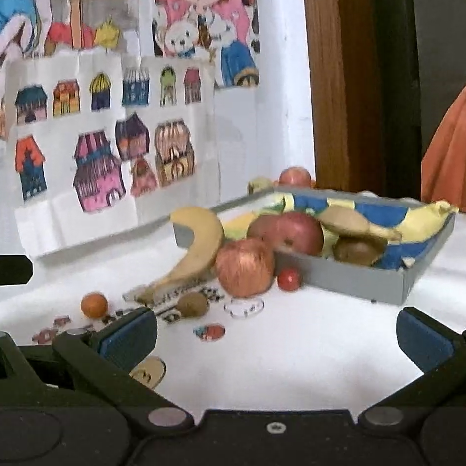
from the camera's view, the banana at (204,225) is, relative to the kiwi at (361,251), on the left.
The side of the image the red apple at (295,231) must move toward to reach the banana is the left.
